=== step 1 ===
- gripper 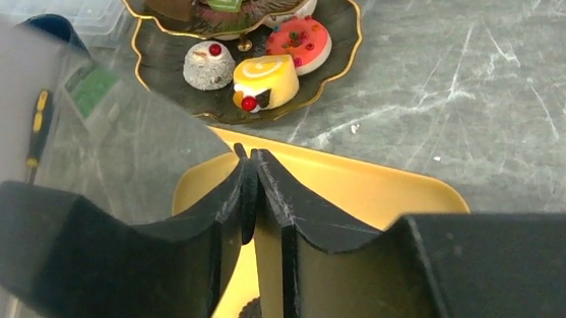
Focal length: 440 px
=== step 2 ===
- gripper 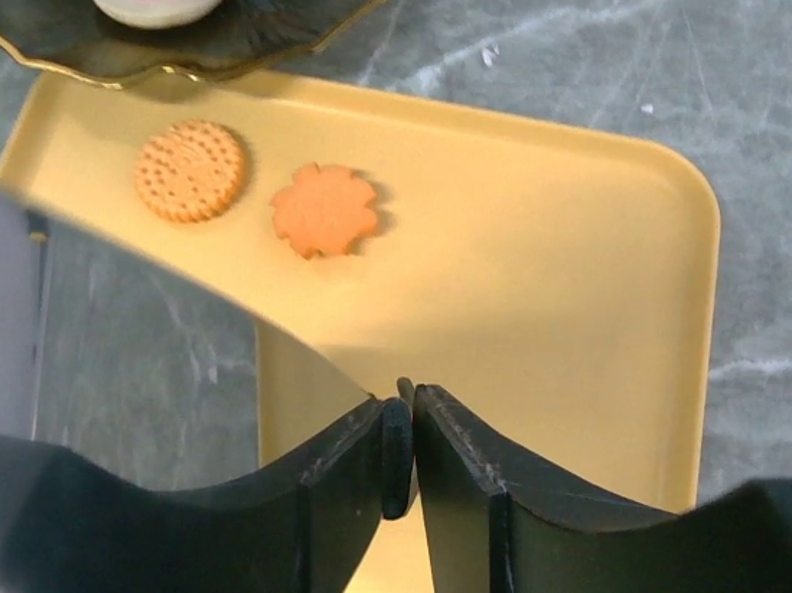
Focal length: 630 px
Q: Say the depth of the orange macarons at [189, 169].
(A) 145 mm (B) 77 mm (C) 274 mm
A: (C)
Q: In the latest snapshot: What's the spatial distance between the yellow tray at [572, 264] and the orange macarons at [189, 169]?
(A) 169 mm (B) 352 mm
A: (A)
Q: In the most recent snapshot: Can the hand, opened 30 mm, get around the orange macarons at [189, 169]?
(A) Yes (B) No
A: (B)
